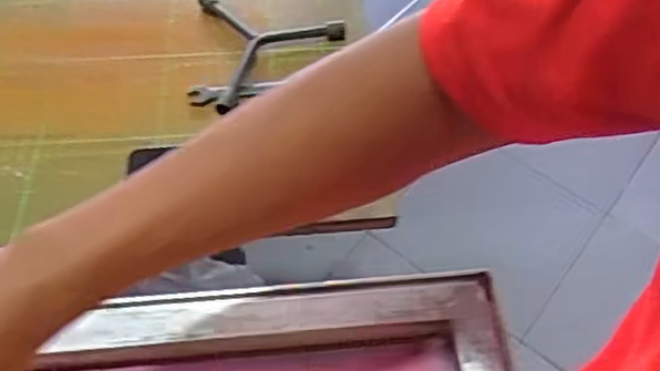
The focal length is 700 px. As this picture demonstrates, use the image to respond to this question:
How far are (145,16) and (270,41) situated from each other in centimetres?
14.0

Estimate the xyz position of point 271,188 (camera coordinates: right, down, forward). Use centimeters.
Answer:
(-2.9, 0.0, 35.6)

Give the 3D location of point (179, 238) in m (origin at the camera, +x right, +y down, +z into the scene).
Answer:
(-0.074, 0.025, 0.355)

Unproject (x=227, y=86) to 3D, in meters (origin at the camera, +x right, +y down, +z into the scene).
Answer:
(-0.094, -0.092, 0.638)

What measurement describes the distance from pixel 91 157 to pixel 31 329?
0.291 metres

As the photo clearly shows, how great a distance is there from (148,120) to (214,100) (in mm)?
60

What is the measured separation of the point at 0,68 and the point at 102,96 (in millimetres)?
106

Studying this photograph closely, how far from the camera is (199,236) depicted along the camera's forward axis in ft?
1.173

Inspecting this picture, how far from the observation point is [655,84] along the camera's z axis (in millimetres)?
284

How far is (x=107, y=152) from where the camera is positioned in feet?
2.016

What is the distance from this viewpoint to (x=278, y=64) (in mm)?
684

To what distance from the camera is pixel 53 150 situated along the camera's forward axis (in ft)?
1.999

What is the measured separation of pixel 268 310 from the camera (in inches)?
19.69

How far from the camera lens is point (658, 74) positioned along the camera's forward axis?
28.0 centimetres

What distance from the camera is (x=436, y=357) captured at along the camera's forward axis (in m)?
0.502

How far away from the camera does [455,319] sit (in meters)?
0.497

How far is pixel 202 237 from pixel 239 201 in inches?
1.03
